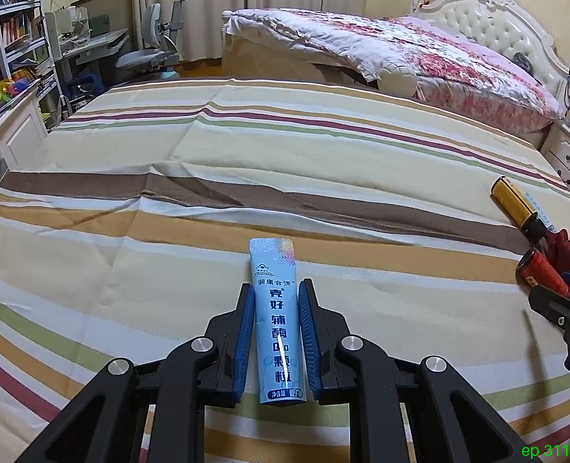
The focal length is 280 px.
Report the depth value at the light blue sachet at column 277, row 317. 11.1 cm.
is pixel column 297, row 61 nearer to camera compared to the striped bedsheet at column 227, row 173 Nope.
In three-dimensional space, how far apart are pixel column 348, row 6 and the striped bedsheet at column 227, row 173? 330.3 cm.
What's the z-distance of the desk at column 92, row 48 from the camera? 119.3 cm.
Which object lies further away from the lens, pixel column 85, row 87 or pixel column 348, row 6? Pixel column 348, row 6.
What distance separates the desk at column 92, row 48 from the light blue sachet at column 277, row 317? 208.5 cm.
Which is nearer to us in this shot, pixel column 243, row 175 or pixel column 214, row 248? Pixel column 214, row 248.
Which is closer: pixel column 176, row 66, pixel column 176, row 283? Pixel column 176, row 283.
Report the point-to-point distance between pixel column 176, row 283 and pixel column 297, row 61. 95.0 cm.
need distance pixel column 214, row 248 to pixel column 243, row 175 6.9 cm.
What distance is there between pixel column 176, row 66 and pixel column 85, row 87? 123.2 cm.
